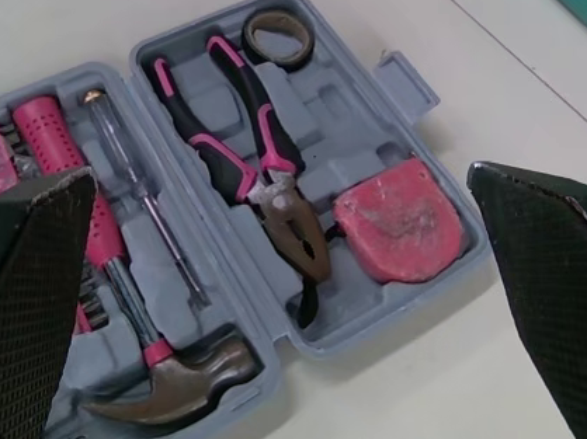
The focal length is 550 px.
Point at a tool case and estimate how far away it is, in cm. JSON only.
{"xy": [348, 117], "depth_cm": 31.5}
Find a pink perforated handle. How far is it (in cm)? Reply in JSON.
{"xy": [40, 121], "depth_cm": 29.0}
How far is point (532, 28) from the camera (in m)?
0.373
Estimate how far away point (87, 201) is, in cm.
9.9
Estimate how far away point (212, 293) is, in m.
0.258
